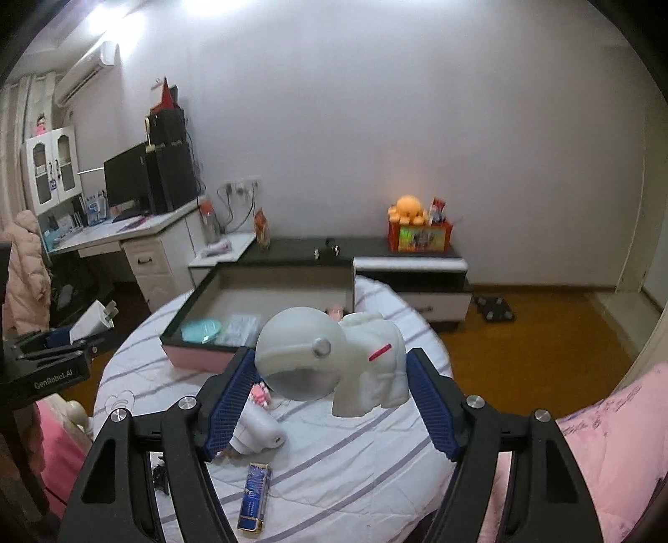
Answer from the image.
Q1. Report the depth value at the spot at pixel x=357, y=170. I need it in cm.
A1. Maybe 130.1 cm.

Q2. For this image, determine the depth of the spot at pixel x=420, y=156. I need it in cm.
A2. About 122.4 cm from the camera.

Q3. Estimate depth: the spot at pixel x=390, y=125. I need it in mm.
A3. I'd estimate 1149 mm.

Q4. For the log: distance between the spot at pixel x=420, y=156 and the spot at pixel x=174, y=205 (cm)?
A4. About 135.9 cm, straight-line.

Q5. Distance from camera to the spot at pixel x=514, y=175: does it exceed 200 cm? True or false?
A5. False.

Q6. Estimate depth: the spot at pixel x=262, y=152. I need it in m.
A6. The camera is 1.271 m from the spot at pixel x=262, y=152.

